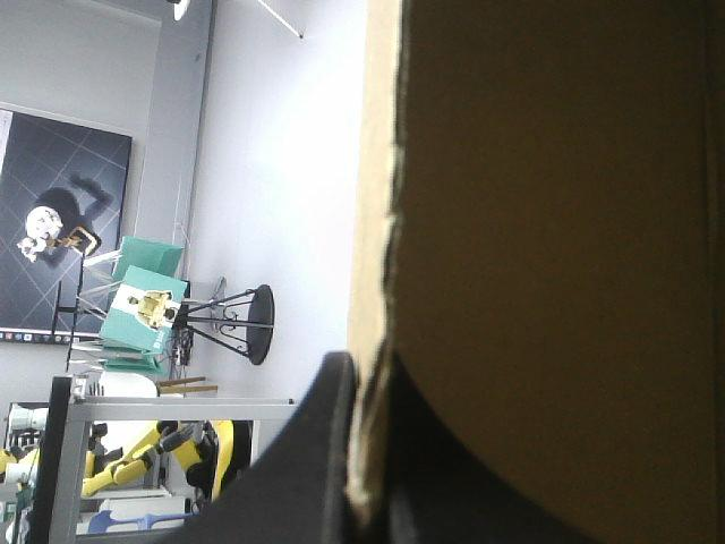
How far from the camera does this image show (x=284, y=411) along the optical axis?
7.344 feet

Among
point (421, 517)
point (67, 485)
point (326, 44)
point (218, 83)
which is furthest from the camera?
point (218, 83)

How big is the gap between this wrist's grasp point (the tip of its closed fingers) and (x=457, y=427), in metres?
0.021

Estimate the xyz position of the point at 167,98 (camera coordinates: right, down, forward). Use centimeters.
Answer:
(-141.5, -108.8, 418.9)

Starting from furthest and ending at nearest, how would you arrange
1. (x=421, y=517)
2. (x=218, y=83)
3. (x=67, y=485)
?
(x=218, y=83) > (x=67, y=485) > (x=421, y=517)

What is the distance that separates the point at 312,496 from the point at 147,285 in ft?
10.599

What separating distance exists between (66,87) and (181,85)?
77.4 centimetres

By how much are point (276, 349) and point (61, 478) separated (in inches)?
56.90

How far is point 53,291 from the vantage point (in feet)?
12.749

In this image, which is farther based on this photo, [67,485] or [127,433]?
[127,433]

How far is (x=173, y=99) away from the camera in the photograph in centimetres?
420.7

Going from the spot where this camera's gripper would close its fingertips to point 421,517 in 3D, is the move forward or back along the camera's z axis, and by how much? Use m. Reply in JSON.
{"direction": "back", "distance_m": 0.058}

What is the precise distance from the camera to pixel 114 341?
308.1 cm

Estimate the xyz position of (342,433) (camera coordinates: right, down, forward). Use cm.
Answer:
(-0.2, 2.8, 8.4)

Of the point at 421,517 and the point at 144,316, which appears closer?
the point at 421,517

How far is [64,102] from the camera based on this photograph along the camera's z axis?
12.974 feet

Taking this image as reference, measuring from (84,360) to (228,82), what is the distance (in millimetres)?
2080

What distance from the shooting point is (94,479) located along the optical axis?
3100 mm

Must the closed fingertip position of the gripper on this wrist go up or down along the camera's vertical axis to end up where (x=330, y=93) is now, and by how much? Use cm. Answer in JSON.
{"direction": "up", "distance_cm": 76.1}

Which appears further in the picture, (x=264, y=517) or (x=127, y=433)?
(x=127, y=433)

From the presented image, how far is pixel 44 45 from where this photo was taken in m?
3.920

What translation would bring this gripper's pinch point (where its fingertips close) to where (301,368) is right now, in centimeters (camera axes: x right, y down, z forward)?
(-27.0, 57.0, 258.0)

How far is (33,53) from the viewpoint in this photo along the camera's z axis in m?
3.900

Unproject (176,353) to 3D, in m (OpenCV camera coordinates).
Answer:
(-1.406, 0.845, 4.362)

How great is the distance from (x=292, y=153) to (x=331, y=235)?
2.149 ft

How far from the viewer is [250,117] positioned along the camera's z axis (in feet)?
11.691
